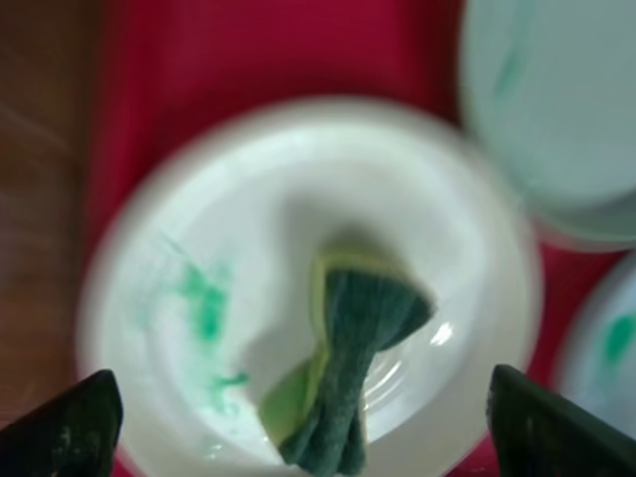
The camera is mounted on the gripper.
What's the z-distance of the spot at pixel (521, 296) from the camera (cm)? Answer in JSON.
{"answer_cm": 22.2}
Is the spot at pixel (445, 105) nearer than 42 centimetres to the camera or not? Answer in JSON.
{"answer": true}
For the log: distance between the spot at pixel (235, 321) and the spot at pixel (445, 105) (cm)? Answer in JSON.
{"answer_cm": 13.4}
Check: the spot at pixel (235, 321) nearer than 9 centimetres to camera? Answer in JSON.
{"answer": false}
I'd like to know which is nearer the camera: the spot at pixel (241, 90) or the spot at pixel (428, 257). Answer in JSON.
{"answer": "spot at pixel (241, 90)"}
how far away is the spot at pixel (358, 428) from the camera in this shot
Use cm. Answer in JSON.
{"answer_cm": 18.2}
